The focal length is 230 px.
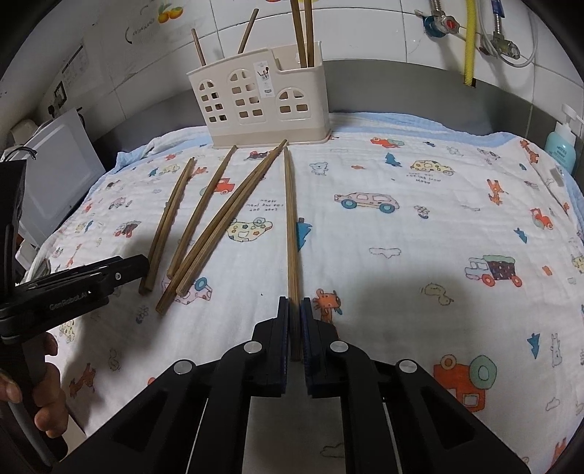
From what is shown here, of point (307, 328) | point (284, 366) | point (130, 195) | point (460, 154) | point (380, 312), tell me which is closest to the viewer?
point (284, 366)

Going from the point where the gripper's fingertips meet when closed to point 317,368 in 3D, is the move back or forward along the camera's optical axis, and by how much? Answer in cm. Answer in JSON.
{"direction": "back", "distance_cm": 6.0}

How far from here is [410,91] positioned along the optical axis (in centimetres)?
27.4

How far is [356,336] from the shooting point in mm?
113

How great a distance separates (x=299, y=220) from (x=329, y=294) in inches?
2.77

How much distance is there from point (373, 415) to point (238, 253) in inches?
5.68

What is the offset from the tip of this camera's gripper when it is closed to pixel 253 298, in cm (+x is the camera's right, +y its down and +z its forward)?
(-2.5, -0.4, 1.0)

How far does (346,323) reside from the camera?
4.67 inches

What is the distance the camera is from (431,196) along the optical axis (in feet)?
0.577

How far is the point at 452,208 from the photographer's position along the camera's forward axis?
16.2 cm

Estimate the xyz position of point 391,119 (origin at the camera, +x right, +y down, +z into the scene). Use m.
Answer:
(0.170, -0.218, 0.309)

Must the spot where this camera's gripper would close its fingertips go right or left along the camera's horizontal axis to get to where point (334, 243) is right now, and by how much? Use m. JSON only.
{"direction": "right", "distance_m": 0.029}

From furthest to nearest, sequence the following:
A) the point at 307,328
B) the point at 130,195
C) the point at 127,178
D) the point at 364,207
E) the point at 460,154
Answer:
1. the point at 127,178
2. the point at 130,195
3. the point at 460,154
4. the point at 364,207
5. the point at 307,328

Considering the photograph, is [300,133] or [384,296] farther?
[300,133]

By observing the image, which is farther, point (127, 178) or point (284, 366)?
point (127, 178)

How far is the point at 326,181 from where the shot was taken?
0.212m

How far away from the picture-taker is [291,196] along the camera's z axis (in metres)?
0.198

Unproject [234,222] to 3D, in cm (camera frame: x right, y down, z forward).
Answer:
(-5.1, -2.3, 19.5)

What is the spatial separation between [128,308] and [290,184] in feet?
0.620

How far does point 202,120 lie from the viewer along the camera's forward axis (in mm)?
382

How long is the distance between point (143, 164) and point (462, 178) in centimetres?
56.7

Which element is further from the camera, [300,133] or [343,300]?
[300,133]

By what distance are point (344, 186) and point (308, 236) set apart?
0.071m

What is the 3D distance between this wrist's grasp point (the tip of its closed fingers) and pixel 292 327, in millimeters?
13

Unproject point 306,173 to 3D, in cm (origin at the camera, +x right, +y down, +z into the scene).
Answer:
(1.6, -7.8, 22.7)

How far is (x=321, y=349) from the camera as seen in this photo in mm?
78

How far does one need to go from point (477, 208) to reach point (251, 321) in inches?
8.60
